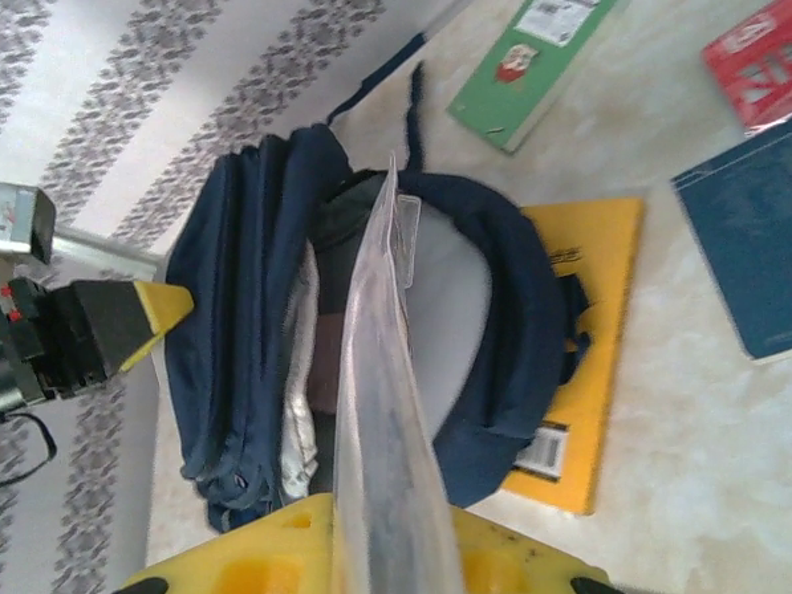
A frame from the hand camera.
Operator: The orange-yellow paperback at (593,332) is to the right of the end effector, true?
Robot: Yes
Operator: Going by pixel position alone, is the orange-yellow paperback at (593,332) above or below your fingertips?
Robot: Above
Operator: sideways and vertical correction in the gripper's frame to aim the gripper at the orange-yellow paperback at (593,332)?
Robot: Right by 0.149 m, then down by 0.081 m
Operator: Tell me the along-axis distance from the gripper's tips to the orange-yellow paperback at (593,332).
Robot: 0.236 m
